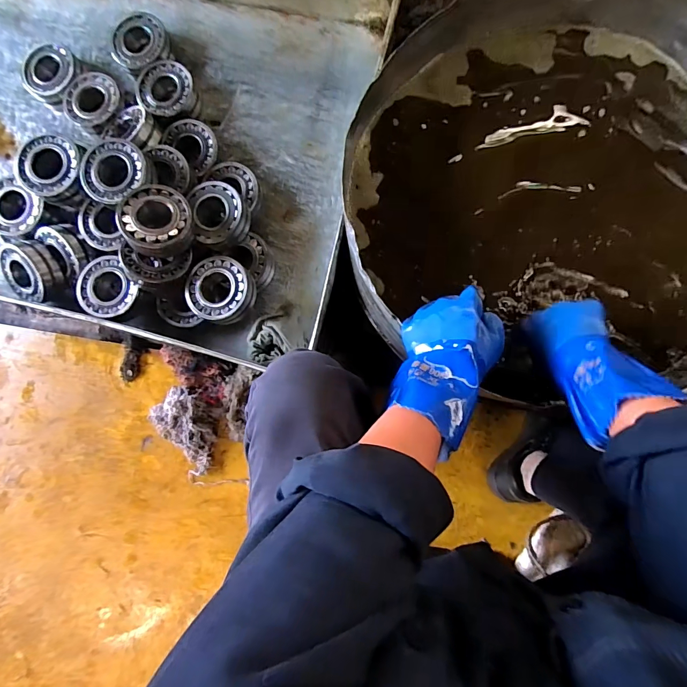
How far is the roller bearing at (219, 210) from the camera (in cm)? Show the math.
Opposite edges: (218, 180), (218, 248)
True size ≈ 11.8 cm
Apparent size = 248 - 180 = 68 px
Focal length ≈ 390 px
Distance from the camera = focal length · true size / apparent size = 390 · 11.8 / 68 = 67.7 cm
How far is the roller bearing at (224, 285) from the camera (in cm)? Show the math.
Opposite edges: (184, 290), (256, 290)
True size ≈ 12.4 cm
Apparent size = 256 - 184 = 72 px
Distance from the camera = focal length · true size / apparent size = 390 · 12.4 / 72 = 67.2 cm
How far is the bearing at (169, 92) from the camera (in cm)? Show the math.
Opposite edges: (135, 92), (195, 92)
True size ≈ 11.3 cm
Apparent size = 195 - 135 = 60 px
Distance from the camera = focal length · true size / apparent size = 390 · 11.3 / 60 = 73.5 cm
